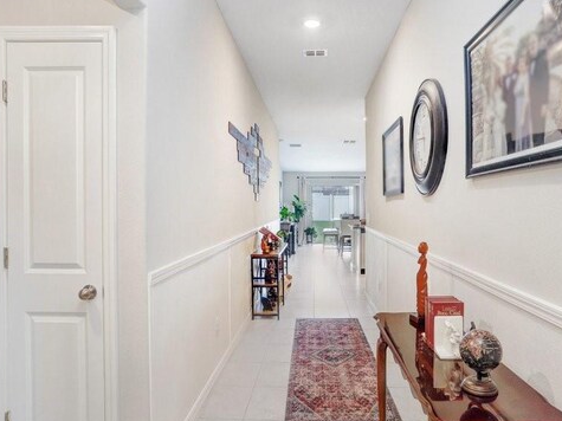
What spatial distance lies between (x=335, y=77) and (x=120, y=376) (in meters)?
3.70

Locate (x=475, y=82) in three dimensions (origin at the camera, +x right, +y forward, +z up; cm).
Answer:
(86, 155, 57)

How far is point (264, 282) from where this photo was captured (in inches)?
179

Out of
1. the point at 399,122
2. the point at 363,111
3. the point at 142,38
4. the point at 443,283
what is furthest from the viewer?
the point at 363,111

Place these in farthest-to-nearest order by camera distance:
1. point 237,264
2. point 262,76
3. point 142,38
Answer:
point 262,76
point 237,264
point 142,38

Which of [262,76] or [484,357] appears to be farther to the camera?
[262,76]

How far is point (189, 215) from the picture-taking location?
7.22 ft

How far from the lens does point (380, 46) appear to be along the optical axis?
340cm

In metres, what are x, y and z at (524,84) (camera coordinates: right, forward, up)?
(0.82, 1.17, 0.42)

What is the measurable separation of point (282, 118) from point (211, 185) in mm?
3861

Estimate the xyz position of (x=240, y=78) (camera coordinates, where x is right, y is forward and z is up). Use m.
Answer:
(-0.39, 3.69, 1.32)

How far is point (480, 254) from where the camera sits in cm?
154

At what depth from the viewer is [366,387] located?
8.31 feet

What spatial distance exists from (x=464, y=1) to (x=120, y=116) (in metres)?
1.70

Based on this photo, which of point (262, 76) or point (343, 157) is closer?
point (262, 76)

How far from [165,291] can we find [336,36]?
8.57ft

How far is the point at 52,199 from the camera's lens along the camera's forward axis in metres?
1.73

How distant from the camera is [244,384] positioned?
2.64 meters

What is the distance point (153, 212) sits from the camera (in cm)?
172

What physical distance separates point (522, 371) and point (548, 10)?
47.2 inches

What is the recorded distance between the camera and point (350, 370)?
111 inches

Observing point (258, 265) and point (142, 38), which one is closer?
point (142, 38)

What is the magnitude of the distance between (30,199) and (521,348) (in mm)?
2114
